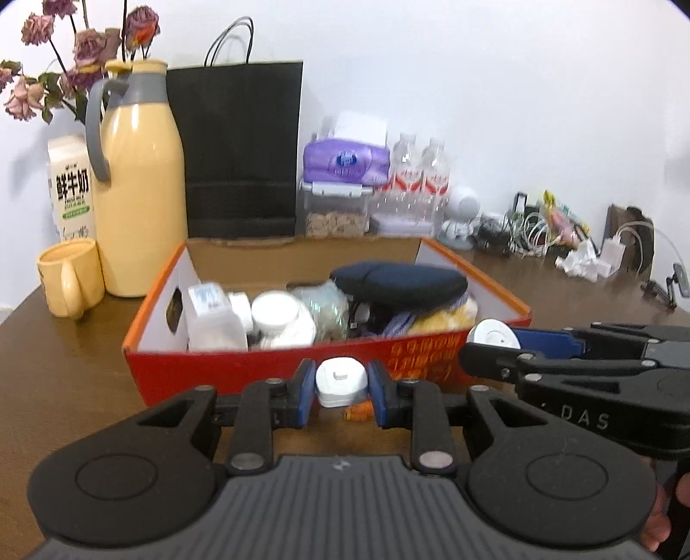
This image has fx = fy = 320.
**If I'm looking through this camera, how far away is the surface at (150, 319)?**
Roughly 21.8 cm.

**Need to know the nearer one: the red cardboard box at pixel (242, 371) or the dark case at pixel (399, 280).**
The red cardboard box.

**Who is nearer to the camera, the yellow thermos at pixel (134, 190) or the black paper bag at pixel (242, 151)?**
The yellow thermos.

**Depth estimate for the yellow mug at pixel (71, 278), please.**
Roughly 27.3 cm.

**The surface at (481, 319): more than 40 cm from the lens or not?**
Nope.

**Which one is less deep in the scene, the surface at (299, 348) or the surface at (362, 393)?**
The surface at (362, 393).

**Would you say the surface at (533, 163) lies more than 37 cm from where the camera is?**
Yep.

